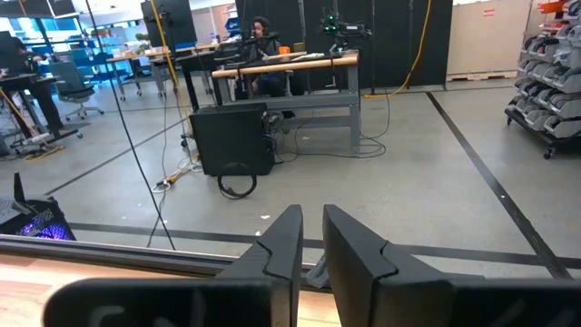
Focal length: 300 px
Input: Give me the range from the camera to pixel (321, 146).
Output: 299 centimetres
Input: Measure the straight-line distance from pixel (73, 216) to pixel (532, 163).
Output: 356 centimetres
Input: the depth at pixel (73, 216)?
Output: 229 centimetres
